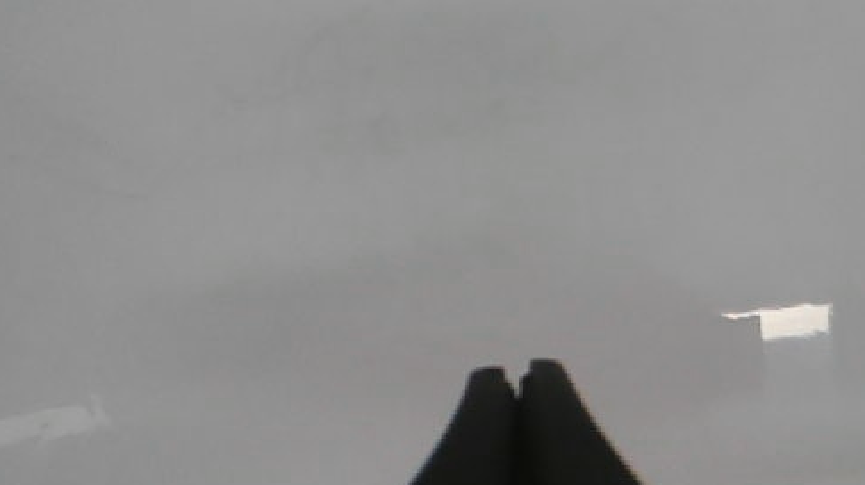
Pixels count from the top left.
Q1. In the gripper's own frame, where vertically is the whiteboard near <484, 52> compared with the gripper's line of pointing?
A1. up: 2.3 cm

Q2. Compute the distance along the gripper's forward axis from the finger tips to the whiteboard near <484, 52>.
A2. 14.0 cm

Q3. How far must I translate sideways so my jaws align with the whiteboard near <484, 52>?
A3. left: 1.0 cm

